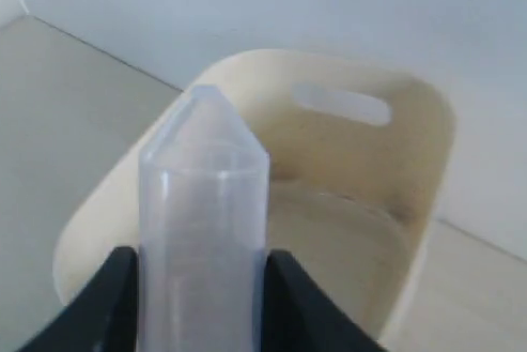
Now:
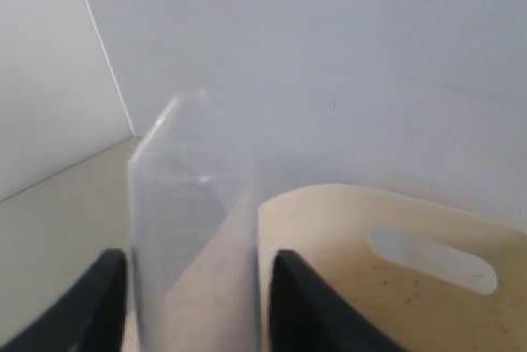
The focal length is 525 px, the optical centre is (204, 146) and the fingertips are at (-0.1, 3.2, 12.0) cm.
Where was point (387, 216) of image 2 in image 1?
[310, 73]
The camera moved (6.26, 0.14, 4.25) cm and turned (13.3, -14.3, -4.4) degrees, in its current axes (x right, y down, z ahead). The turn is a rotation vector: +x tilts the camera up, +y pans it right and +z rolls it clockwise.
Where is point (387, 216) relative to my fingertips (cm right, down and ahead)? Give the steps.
In image 1: (310, 73)
Lens distortion: small
With the camera's turn undone = (310, 73) rotated by (-13.3, 14.3, 4.4) degrees = (458, 209)
Parallax in x = 458 - 387 = 71 px
Pixels from centre = 458 - 204 = 254 px
Depth = (focal length × move right - pixels from centre × move ahead) / parallax = (525 × 6.26 - 254 × 4.25) / 71 = (3286.5 - 1079.5) / 71 = 2207 / 71 = 31.1 cm
Right of the camera = (x - centre x) × depth / focal length = (387 - 204) × 31.1 / 525 = 10.8 cm
Down from the camera = (y - centre y) × depth / focal length = (216 - 146) × 31.1 / 525 = 4.1 cm
Offset = (right, down, depth) - fingertips = (10.8, 4.1, 31.1) - (-0.1, 3.2, 12.0) = (10.9, 0.9, 19.1) cm
Between the fingers? no
